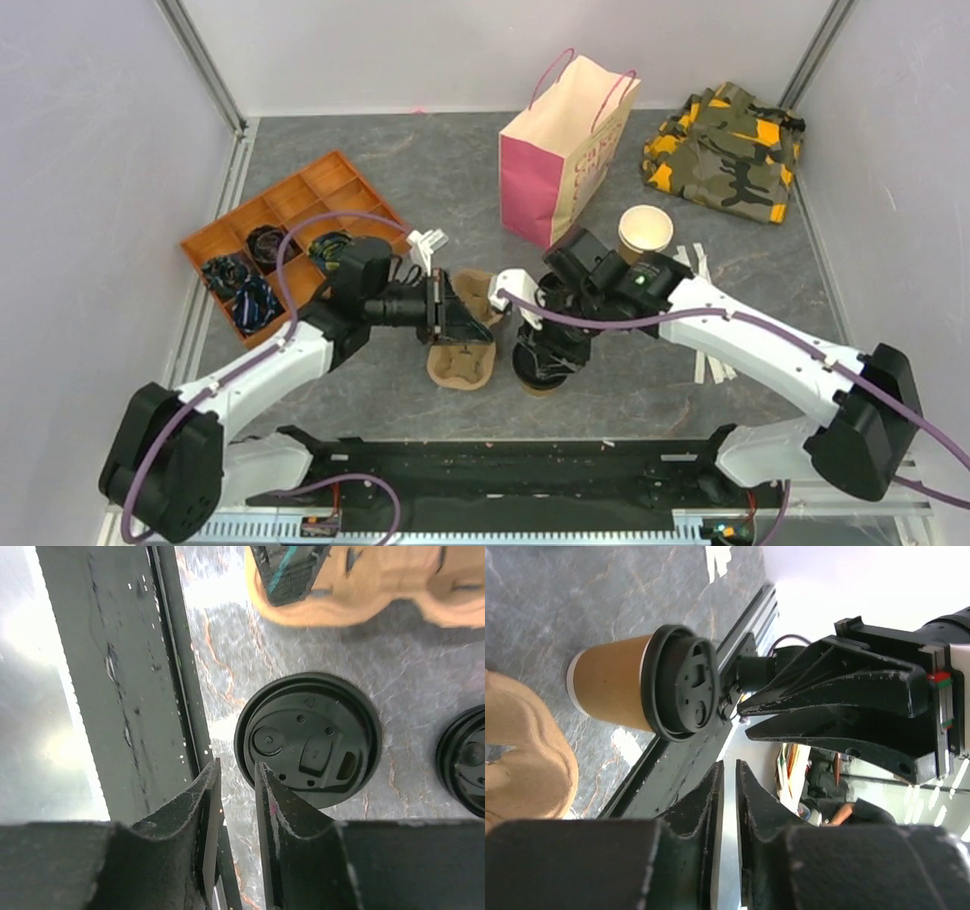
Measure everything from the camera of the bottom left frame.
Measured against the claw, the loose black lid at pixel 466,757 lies right.
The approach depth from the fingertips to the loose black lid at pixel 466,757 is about 5 cm.
